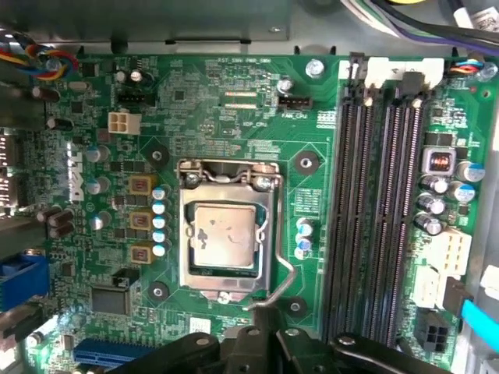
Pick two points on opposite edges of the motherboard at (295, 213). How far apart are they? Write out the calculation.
True size ≈ 23.7 cm
Opposite edges: (4, 214), (477, 213)
Size in pixels = √((477 - 4)² + (214 - 213)²) = 473 px
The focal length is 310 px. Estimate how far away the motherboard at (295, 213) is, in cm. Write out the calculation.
Depth = focal length · true size / size in pixels = 310 · 23.7 / 473 = 15.5 cm
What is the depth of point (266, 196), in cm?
14.5
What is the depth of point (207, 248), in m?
0.151
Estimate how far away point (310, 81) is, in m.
0.139
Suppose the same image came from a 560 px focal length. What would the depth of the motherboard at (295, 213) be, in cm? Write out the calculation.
Depth = focal length · true size / size in pixels = 560 · 23.7 / 473 = 28.1 cm
